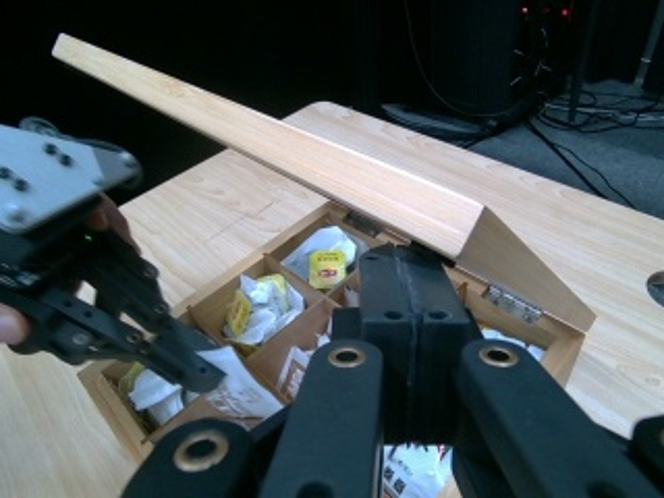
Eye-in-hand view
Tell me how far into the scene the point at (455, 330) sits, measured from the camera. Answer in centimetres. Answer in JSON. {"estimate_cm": 7.6}
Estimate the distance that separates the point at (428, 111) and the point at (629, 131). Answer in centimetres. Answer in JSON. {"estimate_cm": 77.5}
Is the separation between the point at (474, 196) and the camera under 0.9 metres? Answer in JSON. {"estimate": true}
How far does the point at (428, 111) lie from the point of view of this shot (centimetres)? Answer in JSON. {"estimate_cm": 181.2}
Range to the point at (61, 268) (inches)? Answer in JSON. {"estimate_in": 8.7}
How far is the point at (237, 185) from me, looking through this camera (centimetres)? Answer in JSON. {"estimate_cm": 57.4}
